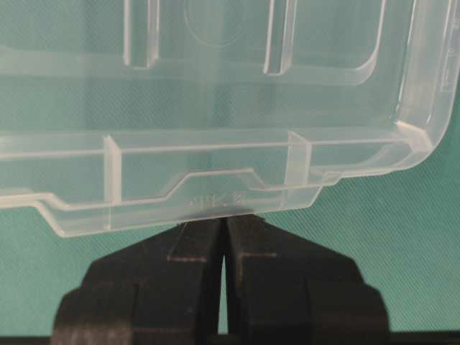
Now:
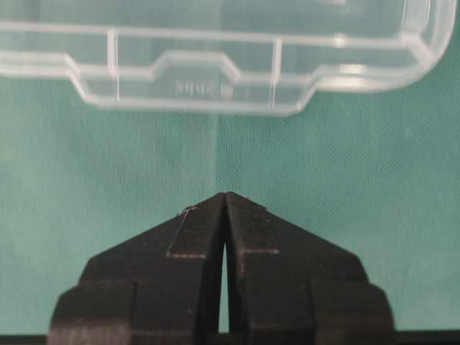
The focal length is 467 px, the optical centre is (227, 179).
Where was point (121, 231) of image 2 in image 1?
hidden
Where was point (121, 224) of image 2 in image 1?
hidden
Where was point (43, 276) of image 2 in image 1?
out of view
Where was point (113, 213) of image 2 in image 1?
hidden
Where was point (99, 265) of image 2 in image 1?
on the gripper
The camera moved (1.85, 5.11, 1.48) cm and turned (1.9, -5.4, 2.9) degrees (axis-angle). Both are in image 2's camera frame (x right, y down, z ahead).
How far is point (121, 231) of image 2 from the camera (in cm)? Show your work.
Match in image 1: hidden, so can't triangulate
Estimated depth ≈ 20.3 cm
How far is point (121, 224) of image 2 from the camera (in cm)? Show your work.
Match in image 1: hidden, so can't triangulate
Estimated depth ≈ 20.3 cm
